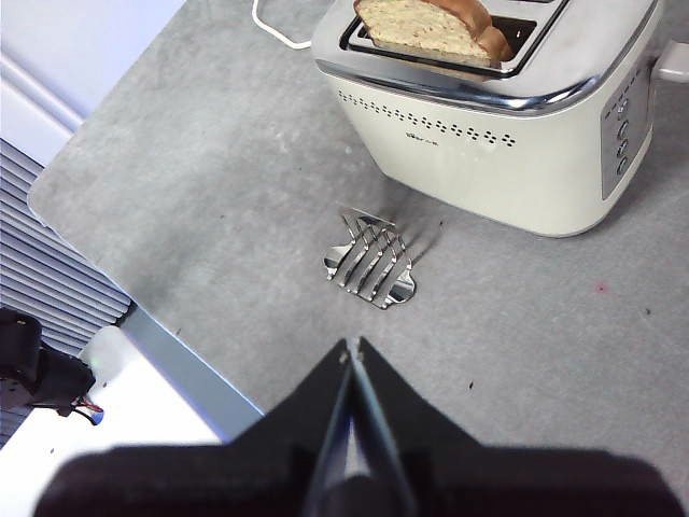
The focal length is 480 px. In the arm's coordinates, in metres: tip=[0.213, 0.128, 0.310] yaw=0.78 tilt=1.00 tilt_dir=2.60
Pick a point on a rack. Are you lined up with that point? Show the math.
Rack: at (370, 261)
Where the gripper would land, going straight down: (497, 510)
Error right in the picture ≈ -0.092 m
Error up in the picture ≈ 0.233 m
Picture right, in the arm's axes = (cos(yaw), sin(yaw)) = (cos(0.78), sin(0.78)) = (0.711, 0.703)
Picture up, in the arm's axes = (-sin(yaw), cos(yaw)) = (-0.703, 0.711)
Move = error right × picture right + error up × picture up = -0.092 × (0.711, 0.703) + 0.233 × (-0.703, 0.711) = (-0.229, 0.101) m
New position = tip + move = (0.213, 0.128) + (-0.229, 0.101) = (-0.016, 0.229) m
Length of the move = √((-0.229)² + 0.101²) = 0.250 m
Lined up (within 0.02 m)? 0.250 ≥ 0.02, so no
